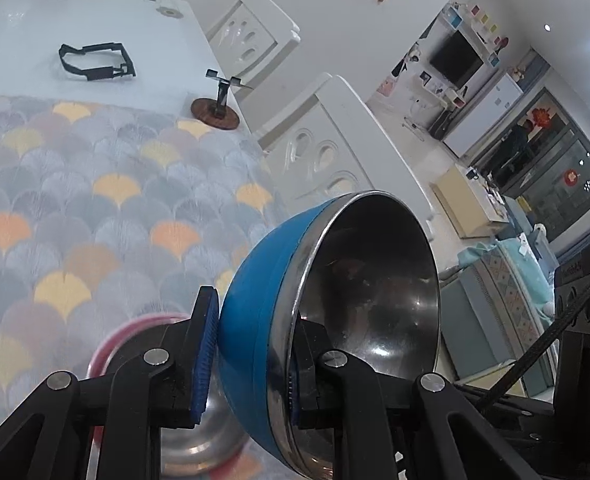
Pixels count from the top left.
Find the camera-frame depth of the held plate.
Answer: Not in the image.
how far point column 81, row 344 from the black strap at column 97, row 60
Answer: 0.502m.
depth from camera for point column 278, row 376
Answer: 0.079m.
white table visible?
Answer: Yes.
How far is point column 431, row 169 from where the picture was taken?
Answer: 3.712m.
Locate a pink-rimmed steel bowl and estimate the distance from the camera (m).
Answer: column 192, row 436, 0.195m
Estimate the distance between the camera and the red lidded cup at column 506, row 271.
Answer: Not in the image.
